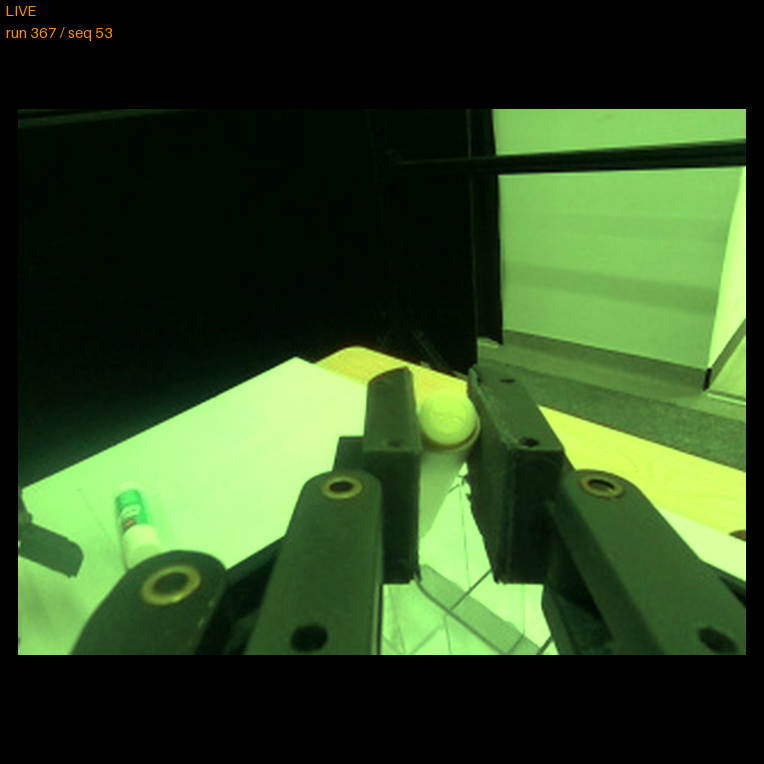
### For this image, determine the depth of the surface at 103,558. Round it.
40 cm

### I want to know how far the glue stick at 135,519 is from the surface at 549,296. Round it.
172 cm

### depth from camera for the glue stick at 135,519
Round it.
40 cm

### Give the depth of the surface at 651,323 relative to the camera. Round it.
161 cm

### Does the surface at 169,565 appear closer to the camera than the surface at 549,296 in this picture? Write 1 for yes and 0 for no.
1

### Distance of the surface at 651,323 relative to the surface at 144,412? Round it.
153 cm

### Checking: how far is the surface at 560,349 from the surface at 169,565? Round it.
198 cm

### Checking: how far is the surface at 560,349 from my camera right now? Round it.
190 cm

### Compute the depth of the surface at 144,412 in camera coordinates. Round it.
109 cm

